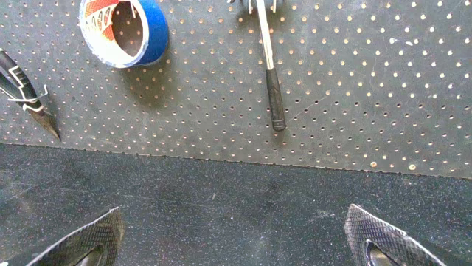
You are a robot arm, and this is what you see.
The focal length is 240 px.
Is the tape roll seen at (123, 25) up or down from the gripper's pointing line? Up.
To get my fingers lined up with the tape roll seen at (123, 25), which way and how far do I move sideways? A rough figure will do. Left 15 cm.
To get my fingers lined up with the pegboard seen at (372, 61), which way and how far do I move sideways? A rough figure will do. Right 16 cm.
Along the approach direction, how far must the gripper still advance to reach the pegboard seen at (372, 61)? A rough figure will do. 22 cm.
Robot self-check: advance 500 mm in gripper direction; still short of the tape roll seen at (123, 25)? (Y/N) N.
